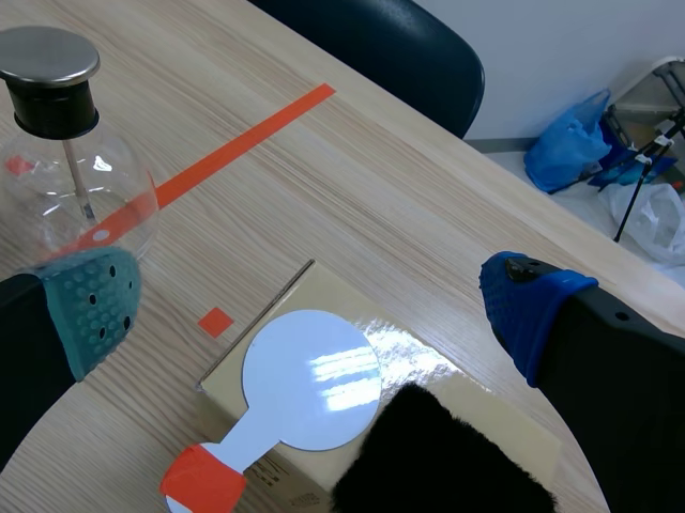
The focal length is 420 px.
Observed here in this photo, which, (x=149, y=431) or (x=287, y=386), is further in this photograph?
(x=149, y=431)

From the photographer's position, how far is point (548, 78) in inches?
58.71

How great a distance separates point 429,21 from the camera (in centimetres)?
55.2

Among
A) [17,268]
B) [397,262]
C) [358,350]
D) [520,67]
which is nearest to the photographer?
[358,350]

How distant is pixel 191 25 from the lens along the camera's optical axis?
0.521 m

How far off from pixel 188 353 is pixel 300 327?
0.404 feet

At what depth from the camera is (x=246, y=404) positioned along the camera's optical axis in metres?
0.192

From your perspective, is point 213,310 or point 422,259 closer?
point 213,310

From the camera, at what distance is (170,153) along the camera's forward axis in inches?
15.50

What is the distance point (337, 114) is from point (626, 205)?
160.5cm

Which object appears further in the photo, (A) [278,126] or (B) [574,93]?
(B) [574,93]

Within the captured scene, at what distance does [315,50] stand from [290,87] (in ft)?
0.331

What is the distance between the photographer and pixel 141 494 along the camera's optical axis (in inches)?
9.63

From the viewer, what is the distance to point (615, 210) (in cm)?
168.3

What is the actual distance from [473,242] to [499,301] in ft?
1.144

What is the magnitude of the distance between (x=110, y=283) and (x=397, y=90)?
0.542 metres

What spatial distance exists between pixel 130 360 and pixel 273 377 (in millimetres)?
142

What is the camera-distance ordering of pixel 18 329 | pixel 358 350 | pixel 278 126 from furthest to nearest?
pixel 278 126, pixel 358 350, pixel 18 329

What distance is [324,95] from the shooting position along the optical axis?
1.674 ft

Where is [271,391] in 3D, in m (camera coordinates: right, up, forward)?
(-0.037, -0.065, 0.197)

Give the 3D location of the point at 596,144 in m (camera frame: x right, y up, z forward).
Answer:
(0.932, 0.411, 1.554)

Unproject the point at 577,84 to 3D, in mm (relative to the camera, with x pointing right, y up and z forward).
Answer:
(869, 643, 1571)

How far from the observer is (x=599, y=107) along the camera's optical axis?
1613 mm
